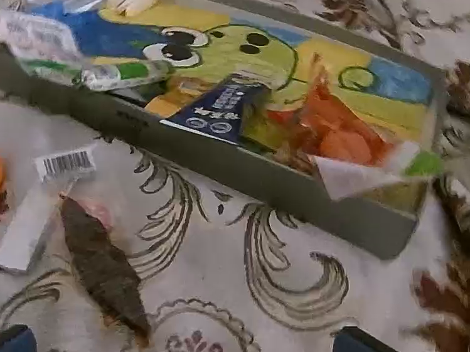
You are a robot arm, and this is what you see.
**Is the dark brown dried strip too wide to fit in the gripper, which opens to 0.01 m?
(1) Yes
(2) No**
(1)

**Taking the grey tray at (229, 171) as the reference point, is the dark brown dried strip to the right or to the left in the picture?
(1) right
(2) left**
(2)

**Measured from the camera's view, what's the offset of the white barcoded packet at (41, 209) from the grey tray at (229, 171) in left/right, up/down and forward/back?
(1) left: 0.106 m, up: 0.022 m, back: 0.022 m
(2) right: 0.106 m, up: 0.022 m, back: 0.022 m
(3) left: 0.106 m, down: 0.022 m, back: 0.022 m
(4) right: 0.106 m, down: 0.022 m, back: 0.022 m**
(3)

